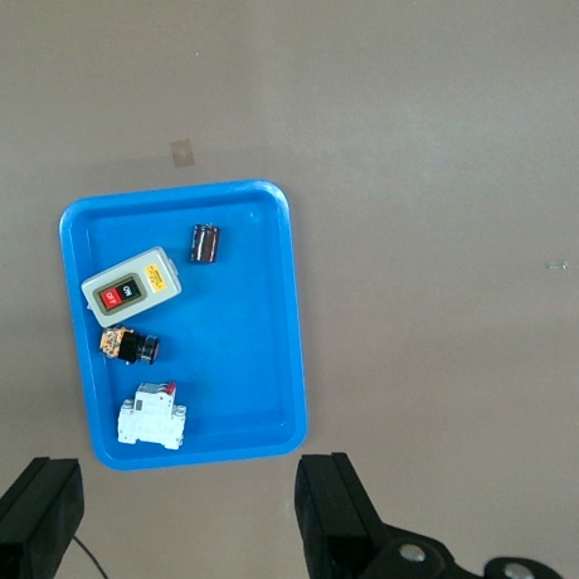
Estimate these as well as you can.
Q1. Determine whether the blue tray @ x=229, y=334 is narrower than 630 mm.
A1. Yes.

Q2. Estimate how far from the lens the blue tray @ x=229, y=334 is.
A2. 0.605 m.

